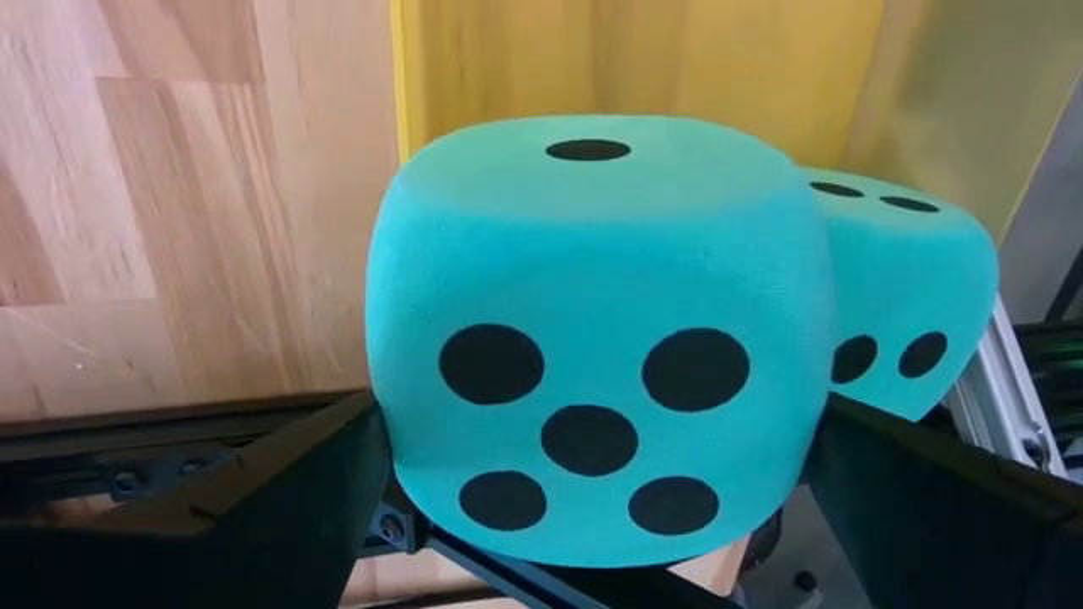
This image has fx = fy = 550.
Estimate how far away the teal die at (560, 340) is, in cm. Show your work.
Physical size ~ 7.6 cm
Endpoints: (368, 340), (831, 340)
Size in the image = 831 - 368 = 463 px
Depth = focal length * physical size / size in the image = 550 * 7.6 / 463 = 9.0 cm
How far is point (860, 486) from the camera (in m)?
0.086
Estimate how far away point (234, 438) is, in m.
0.194
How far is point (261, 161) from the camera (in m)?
0.171
